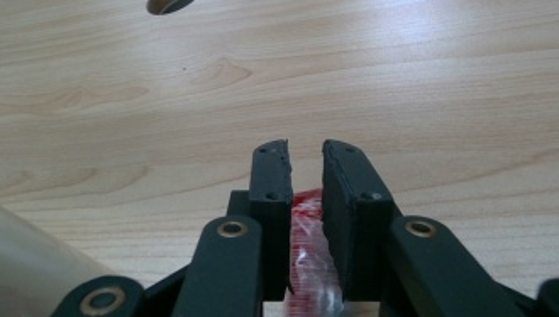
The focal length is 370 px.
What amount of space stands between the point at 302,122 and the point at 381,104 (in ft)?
0.125

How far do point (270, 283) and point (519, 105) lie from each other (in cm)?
13.2

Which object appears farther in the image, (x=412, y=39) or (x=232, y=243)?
(x=412, y=39)

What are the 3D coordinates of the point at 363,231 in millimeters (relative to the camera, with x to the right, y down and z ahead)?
(17, 15, 77)

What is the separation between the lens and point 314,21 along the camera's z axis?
0.217 meters

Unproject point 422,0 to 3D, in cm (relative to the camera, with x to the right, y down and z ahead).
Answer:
(7.9, -8.7, 20.2)

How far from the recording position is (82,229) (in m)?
0.177

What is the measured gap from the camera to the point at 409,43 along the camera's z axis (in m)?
0.187

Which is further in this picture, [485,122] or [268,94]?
[268,94]

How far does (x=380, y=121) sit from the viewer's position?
0.544ft

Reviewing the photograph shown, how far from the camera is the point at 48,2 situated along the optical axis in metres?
0.346

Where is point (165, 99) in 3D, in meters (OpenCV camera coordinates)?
(-0.067, -0.035, 0.214)

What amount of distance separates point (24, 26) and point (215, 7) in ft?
0.669

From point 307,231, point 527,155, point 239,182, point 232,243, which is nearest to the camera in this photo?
point 232,243

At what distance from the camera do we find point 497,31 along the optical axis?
0.175m

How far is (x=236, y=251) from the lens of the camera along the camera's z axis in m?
0.064

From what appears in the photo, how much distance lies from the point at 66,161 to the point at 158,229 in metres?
0.083

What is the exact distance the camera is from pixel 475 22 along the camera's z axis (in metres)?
0.182

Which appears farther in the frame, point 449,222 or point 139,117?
point 139,117

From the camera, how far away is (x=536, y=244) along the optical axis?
0.399 ft

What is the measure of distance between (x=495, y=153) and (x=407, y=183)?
1.40 inches

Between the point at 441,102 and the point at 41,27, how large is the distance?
1.095ft

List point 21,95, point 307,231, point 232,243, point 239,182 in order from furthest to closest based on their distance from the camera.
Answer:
1. point 21,95
2. point 239,182
3. point 307,231
4. point 232,243
